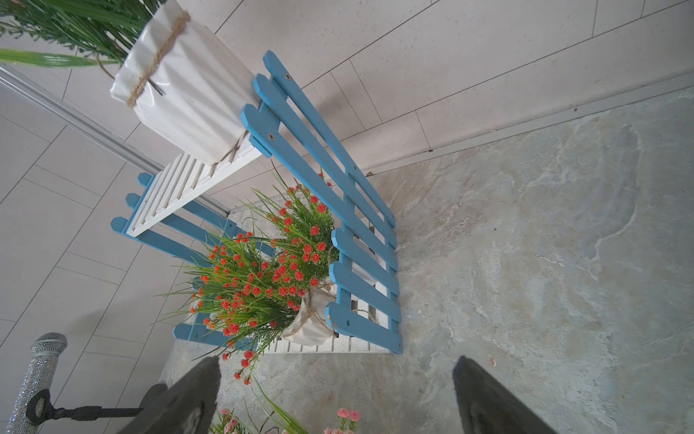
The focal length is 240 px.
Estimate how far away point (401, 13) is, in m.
0.31
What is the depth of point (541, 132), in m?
0.35
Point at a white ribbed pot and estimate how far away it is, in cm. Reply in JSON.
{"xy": [203, 80], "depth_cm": 18.2}
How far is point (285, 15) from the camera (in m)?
0.34
